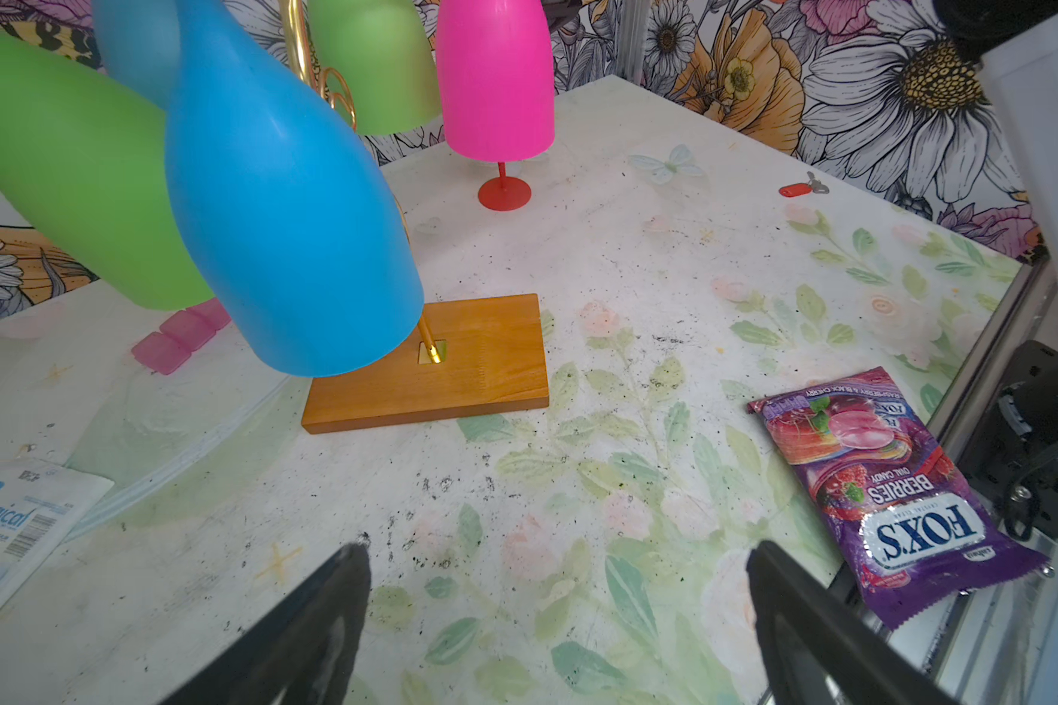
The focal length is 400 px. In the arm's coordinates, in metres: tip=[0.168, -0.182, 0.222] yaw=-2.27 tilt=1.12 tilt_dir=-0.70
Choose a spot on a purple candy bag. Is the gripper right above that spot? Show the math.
Purple candy bag: pixel (923, 544)
Where the gripper would land: (564, 632)
Error right in the picture ~ 0.254 m
Error up in the picture ~ 0.045 m
Picture right, in the arm's axes = (cos(yaw), sin(yaw)) = (cos(-2.27), sin(-2.27)) = (-0.644, -0.765)
Picture up, in the arm's axes = (-sin(yaw), cos(yaw)) = (0.765, -0.644)
Move = error right * picture right + error up * picture up = 0.254 * (-0.644, -0.765) + 0.045 * (0.765, -0.644) = (-0.129, -0.223) m
New position = tip + move = (0.168, -0.182) + (-0.129, -0.223) = (0.039, -0.405) m
Distance to move = sqrt((-0.129)**2 + (-0.223)**2) = 0.258 m
Lined up (within 0.02 m)? 0.258 >= 0.02, so no
